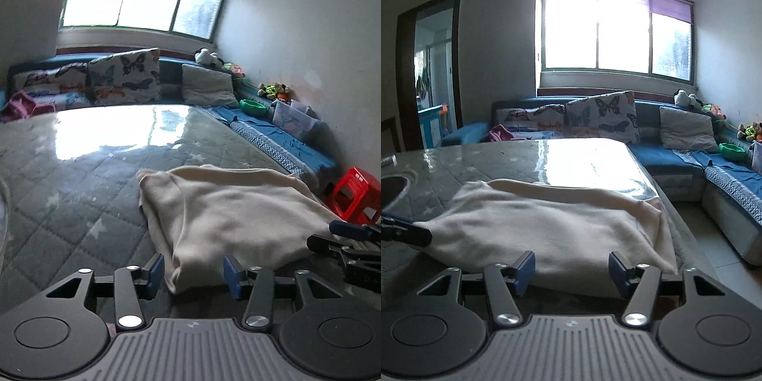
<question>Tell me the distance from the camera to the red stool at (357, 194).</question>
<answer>Around 42.8 inches</answer>
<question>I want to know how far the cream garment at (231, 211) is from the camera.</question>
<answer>Around 9.3 inches</answer>
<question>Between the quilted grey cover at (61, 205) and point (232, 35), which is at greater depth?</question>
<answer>Point (232, 35)</answer>
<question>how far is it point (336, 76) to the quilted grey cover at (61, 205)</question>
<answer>Around 87.5 inches</answer>
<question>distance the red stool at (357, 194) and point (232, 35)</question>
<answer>Around 97.2 inches</answer>
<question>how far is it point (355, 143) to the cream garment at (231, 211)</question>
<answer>Around 76.0 inches</answer>
